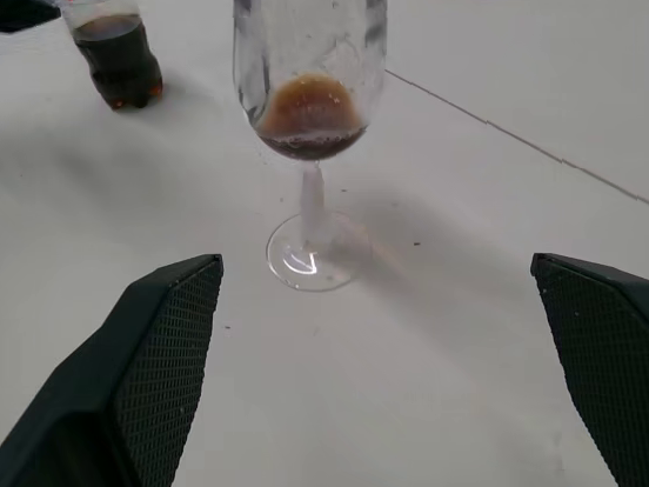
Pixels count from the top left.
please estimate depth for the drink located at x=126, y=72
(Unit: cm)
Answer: I'd say 39.4 cm.
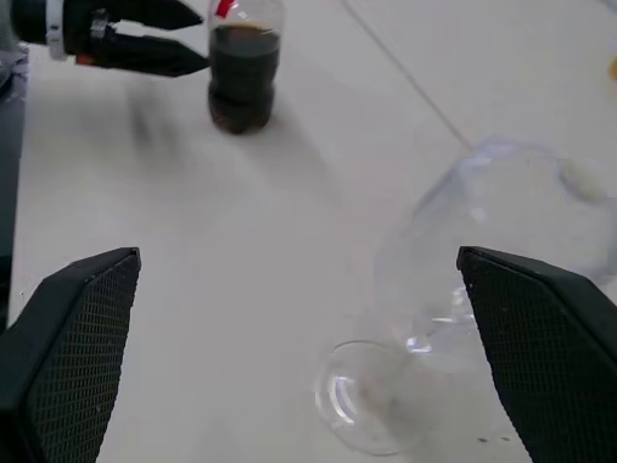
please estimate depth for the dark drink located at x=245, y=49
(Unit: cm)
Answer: I'd say 36.8 cm.
